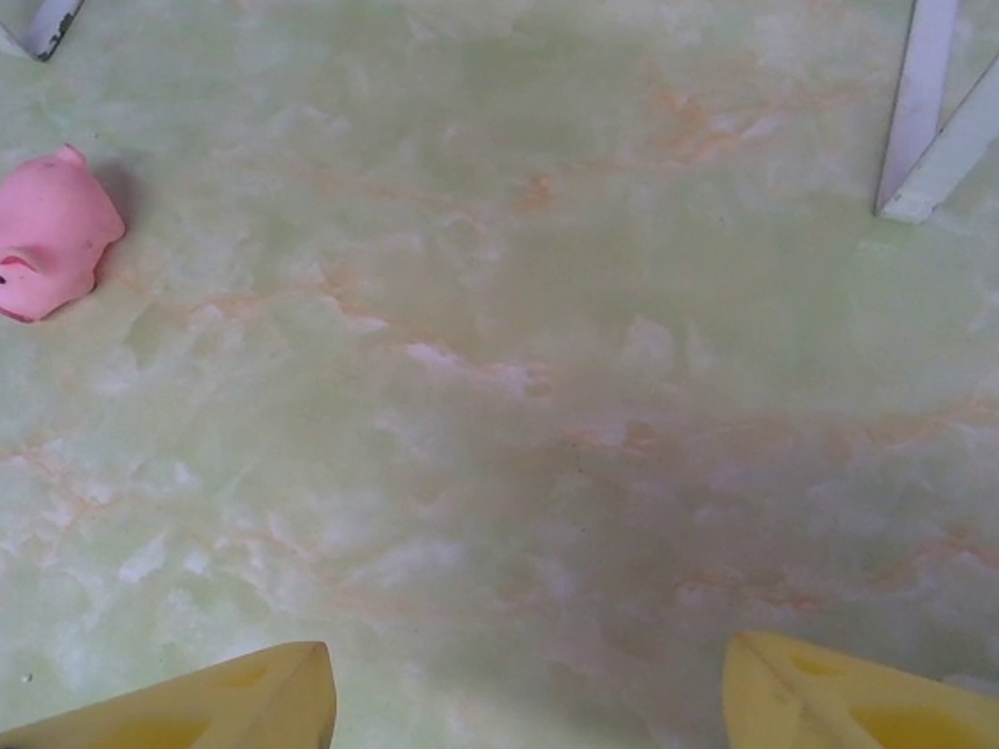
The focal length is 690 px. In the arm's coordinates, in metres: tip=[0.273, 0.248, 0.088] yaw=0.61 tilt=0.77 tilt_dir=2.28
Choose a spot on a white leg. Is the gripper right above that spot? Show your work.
White leg: pixel (911, 187)
Spot straight below the gripper: (557, 654)
Offset right in the image ~ 0.095 m
Offset up in the image ~ 0.109 m
Image right, in the arm's axes = (cos(yaw), sin(yaw)) = (cos(0.61), sin(0.61)) = (0.820, 0.573)
Image up, in the arm's axes = (-sin(yaw), cos(yaw)) = (-0.573, 0.820)
Move = offset right * image right + offset up * image up = 0.095 * (0.820, 0.573) + 0.109 * (-0.573, 0.820) = (0.015, 0.144) m
Goal = tip + move = (0.273, 0.248) + (0.015, 0.144) = (0.288, 0.392) m
Length of the move = sqrt(0.015**2 + 0.144**2) = 0.145 m
Lined up (within 0.02 m)? 0.145 >= 0.02, so no
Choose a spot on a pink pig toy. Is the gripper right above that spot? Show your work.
Pink pig toy: pixel (36, 245)
Spot straight below the gripper: (557, 654)
Offset right in the image ~ -0.136 m
Offset up in the image ~ 0.106 m
Image right, in the arm's axes = (cos(yaw), sin(yaw)) = (cos(0.61), sin(0.61)) = (0.820, 0.573)
Image up, in the arm's axes = (-sin(yaw), cos(yaw)) = (-0.573, 0.820)
Move = offset right * image right + offset up * image up = -0.136 * (0.820, 0.573) + 0.106 * (-0.573, 0.820) = (-0.172, 0.009) m
Goal = tip + move = (0.273, 0.248) + (-0.172, 0.009) = (0.101, 0.257) m
Length of the move = sqrt((-0.172)**2 + 0.009**2) = 0.172 m
Lined up (within 0.02 m)? 0.172 >= 0.02, so no
